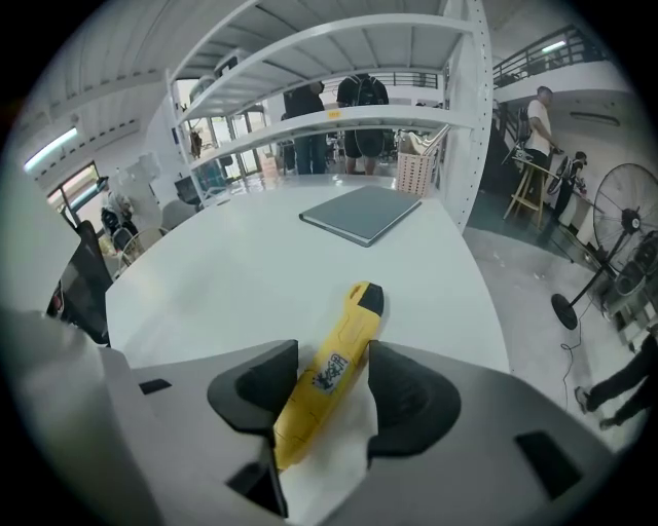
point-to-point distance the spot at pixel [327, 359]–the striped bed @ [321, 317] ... no striped bed in view
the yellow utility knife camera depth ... 10 centimeters
